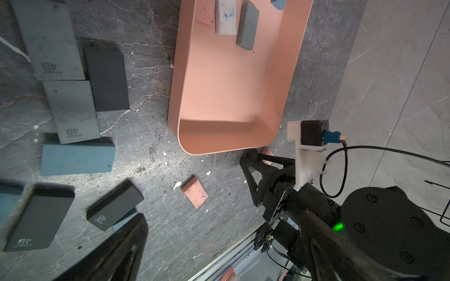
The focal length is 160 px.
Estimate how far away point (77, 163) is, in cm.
12.9
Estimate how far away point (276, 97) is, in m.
0.261
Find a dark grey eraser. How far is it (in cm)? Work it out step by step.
Position in the image: (105, 214)
Opposite edges: (106, 197), (122, 216)
Span in pixels = √((122 - 106)² + (216 - 197)²) = 25 px
Physical span ≈ 2.5 cm
Depth = focal length × physical span / span in pixels = 160 × 2.5 / 25 = 16.0 cm
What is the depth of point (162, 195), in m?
0.202
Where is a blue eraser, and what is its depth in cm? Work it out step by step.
Position in the image: (85, 157)
Opposite edges: (77, 142), (77, 173)
Span in pixels = 173 - 142 = 31 px
Physical span ≈ 2.5 cm
Depth = focal length × physical span / span in pixels = 160 × 2.5 / 31 = 12.9 cm
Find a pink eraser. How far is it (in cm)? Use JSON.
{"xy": [193, 189], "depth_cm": 22.2}
